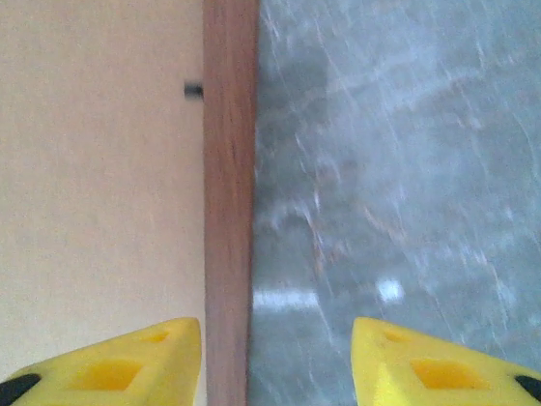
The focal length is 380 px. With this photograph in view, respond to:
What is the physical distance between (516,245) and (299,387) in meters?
0.10

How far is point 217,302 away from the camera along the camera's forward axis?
134 mm

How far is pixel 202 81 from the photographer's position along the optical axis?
0.12 m

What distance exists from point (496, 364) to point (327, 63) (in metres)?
0.10

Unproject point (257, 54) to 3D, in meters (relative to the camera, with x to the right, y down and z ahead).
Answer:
(-0.004, -0.047, 0.118)

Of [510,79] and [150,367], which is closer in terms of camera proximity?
[150,367]

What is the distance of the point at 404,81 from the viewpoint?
0.402 feet

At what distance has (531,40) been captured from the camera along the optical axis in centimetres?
11.8

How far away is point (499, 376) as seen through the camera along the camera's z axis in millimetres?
64

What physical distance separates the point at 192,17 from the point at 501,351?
0.17 m

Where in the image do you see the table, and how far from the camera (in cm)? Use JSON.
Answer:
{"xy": [425, 158], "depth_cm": 13.0}

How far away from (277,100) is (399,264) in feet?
0.25

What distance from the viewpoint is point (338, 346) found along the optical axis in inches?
6.12

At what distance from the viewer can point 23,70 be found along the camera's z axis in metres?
0.12

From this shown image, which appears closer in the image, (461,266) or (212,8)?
(212,8)

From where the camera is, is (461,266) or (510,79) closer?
(510,79)

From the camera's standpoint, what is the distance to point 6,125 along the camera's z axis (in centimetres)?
13.0

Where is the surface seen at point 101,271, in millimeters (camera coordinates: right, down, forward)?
(-65, 26, 146)
